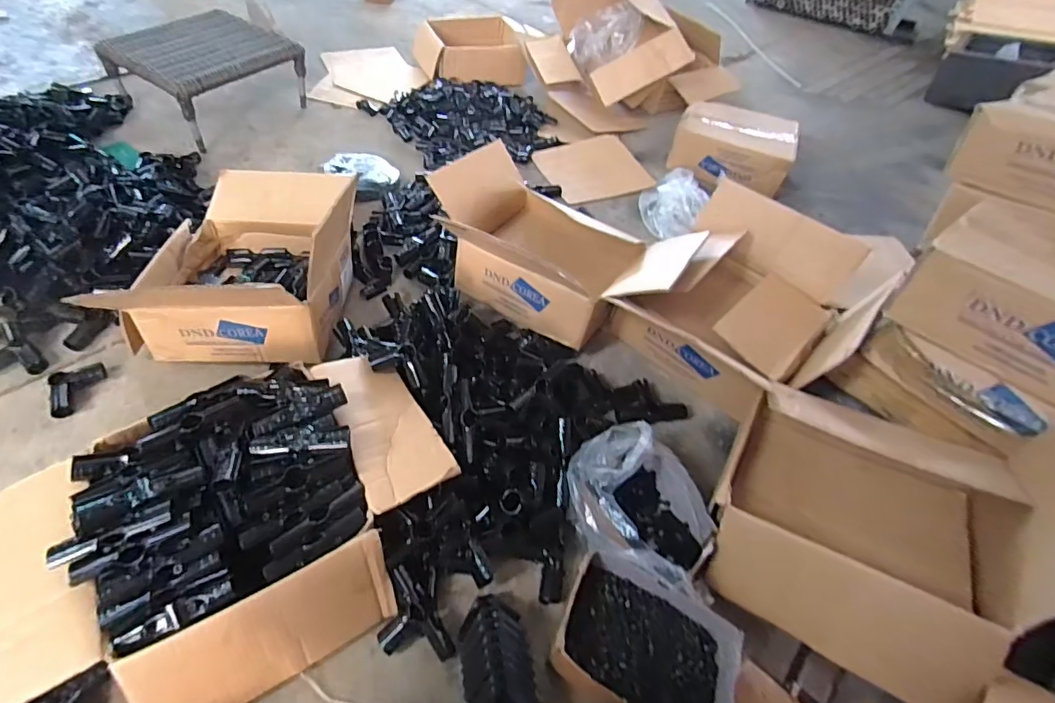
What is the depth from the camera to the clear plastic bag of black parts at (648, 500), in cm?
78.2
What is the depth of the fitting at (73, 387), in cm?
89.3
